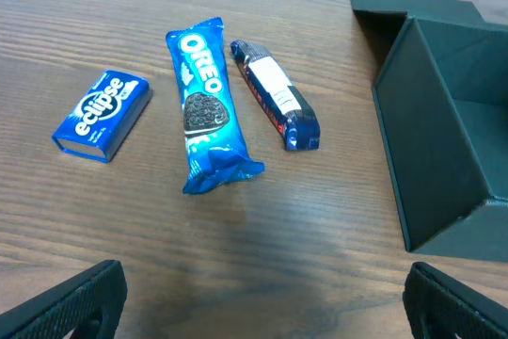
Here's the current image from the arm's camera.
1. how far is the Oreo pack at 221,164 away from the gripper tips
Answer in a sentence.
From the fingertips, the distance to the Oreo pack at 221,164 comes to 4.6 inches.
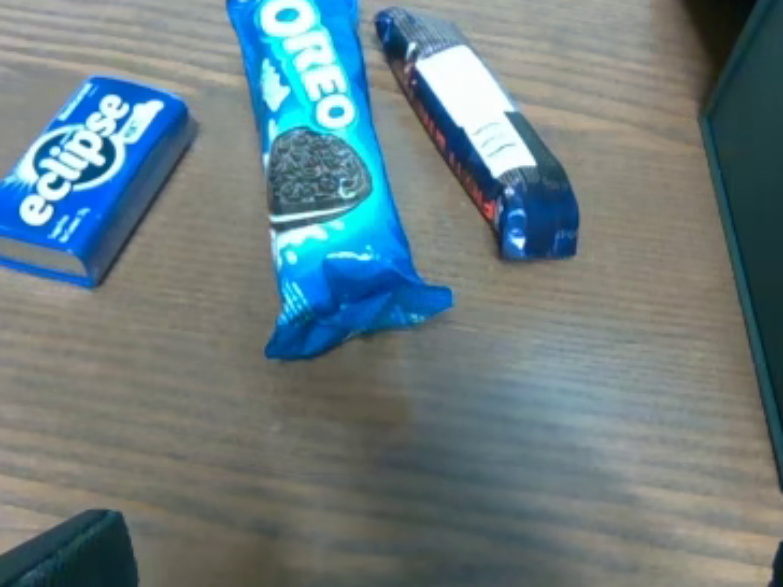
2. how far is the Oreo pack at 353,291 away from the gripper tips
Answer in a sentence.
From the fingertips, the distance to the Oreo pack at 353,291 comes to 4.6 inches.
